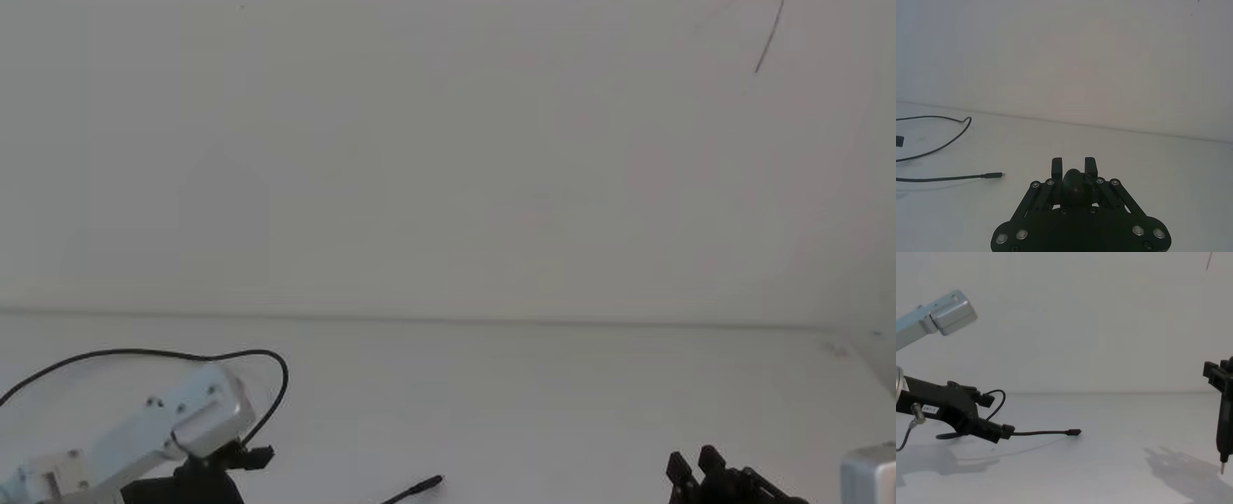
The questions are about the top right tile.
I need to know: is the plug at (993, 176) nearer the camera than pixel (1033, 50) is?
Yes
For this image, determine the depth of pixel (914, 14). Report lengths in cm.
59.6 centimetres
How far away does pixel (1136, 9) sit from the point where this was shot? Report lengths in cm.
49.0 centimetres
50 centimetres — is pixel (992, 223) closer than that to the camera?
Yes
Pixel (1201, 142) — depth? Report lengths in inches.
21.0 inches
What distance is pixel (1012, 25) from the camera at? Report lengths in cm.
56.2 centimetres
